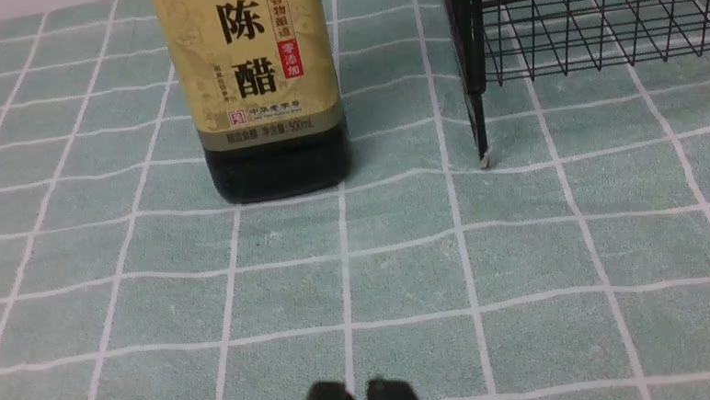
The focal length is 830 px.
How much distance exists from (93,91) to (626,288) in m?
0.350

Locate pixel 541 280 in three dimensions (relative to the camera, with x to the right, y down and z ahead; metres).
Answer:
(0.078, 0.034, 0.347)

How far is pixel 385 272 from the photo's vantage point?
36.5cm

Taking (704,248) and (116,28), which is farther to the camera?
(116,28)

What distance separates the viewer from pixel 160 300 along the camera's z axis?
37.5 centimetres

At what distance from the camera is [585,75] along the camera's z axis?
452 mm

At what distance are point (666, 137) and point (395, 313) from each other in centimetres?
16.4

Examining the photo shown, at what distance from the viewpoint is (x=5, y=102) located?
20.93 inches

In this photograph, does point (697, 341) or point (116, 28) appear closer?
point (697, 341)

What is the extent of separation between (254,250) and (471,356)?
0.396 feet

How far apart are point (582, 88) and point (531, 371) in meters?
0.188

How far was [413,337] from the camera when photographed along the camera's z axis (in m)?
0.335

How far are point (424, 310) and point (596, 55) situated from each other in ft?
0.654

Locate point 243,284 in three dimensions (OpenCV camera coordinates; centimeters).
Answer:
(-5.1, 3.8, 37.4)

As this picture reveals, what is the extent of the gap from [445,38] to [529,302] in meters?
0.213

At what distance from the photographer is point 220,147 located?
0.389m

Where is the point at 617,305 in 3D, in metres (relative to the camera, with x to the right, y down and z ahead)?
(0.104, 0.042, 0.331)

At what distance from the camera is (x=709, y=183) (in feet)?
1.234

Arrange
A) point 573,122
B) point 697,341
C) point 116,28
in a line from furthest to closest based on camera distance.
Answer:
point 116,28 > point 573,122 > point 697,341

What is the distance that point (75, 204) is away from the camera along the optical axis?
1.442 feet

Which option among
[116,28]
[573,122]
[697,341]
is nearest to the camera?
[697,341]

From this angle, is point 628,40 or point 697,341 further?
point 628,40

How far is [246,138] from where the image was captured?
0.386m
